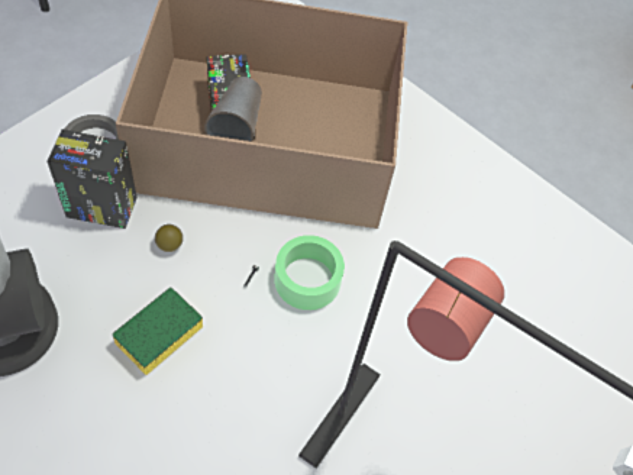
dist the ball at 168,238 to the mug at 462,316 (cm)?
56.6 cm
dist point 306,180 to the cup at 239,104 (cm)?
14.9 cm
dist the sponge at 158,330 to point 419,152 (cm)?
54.1 cm
dist point 359,235 to point 630,70 (cm)?
174.3 cm
dist point 94,47 to point 467,146 (cm)?
148.5 cm
Nearer to camera: the cup at 239,104, or the mug at 462,316?
The mug
